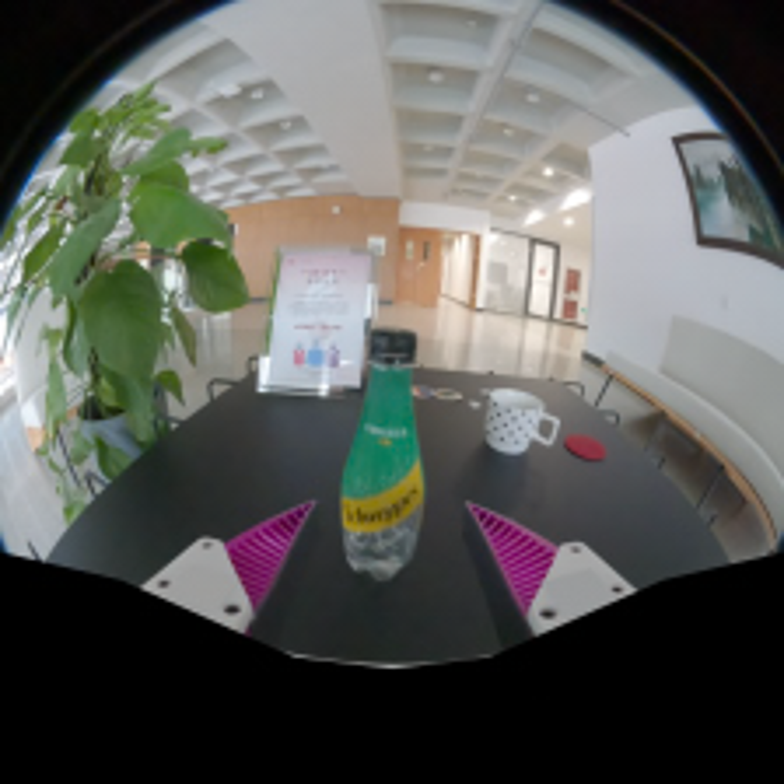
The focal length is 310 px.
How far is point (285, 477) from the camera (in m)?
0.36
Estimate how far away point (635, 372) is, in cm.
134.6
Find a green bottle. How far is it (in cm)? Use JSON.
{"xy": [383, 491], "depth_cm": 19.6}
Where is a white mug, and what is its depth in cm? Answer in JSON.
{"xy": [512, 421], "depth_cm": 43.2}
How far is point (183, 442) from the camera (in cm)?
39.7
